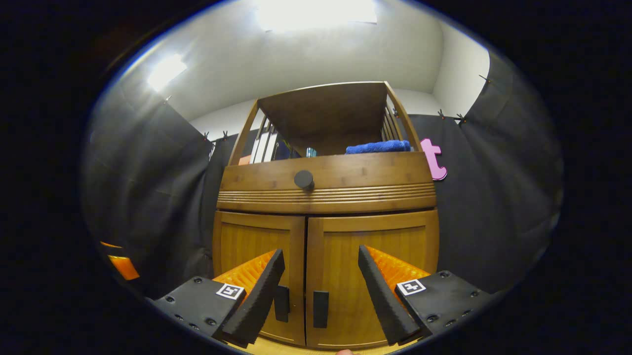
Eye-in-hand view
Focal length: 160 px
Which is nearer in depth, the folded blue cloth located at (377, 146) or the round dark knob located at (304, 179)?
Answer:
The round dark knob, it seems.
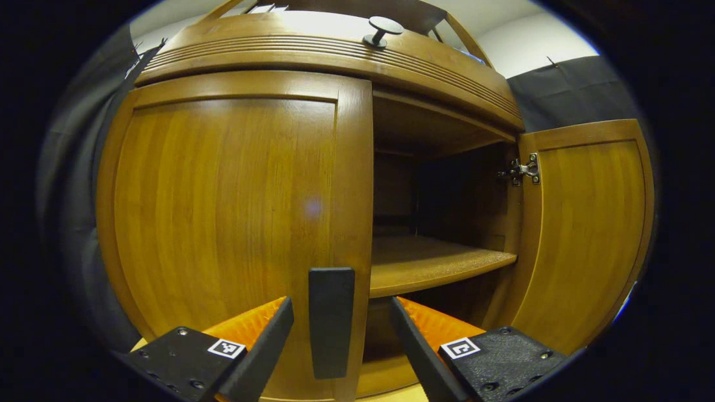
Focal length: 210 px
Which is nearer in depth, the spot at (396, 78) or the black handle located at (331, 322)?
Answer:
The black handle located at (331, 322), it seems.
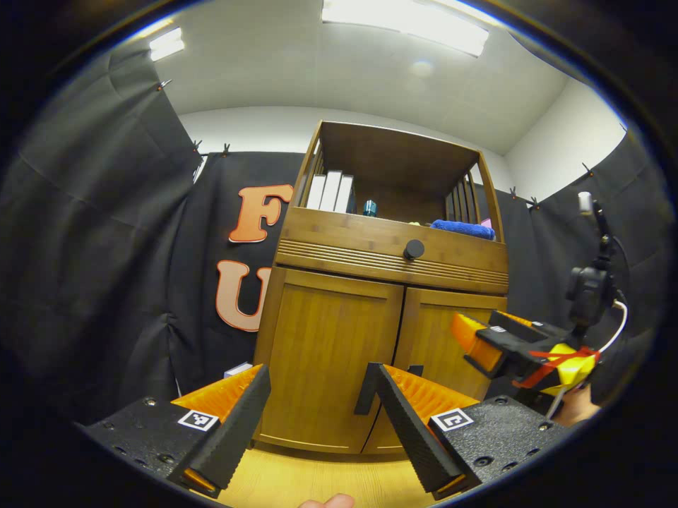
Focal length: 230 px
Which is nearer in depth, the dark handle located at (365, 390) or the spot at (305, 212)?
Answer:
The dark handle located at (365, 390), it seems.
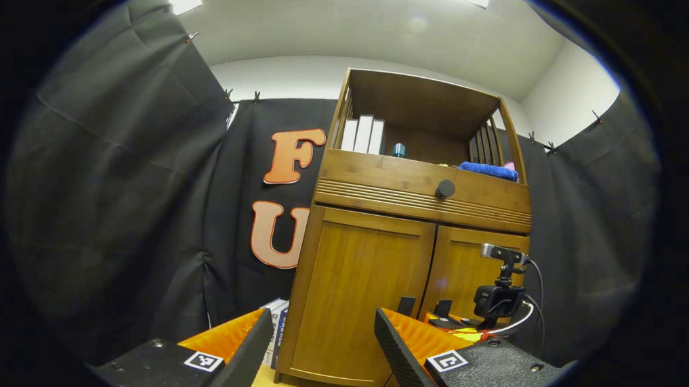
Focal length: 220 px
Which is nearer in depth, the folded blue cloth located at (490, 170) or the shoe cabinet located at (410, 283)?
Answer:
The shoe cabinet, it seems.
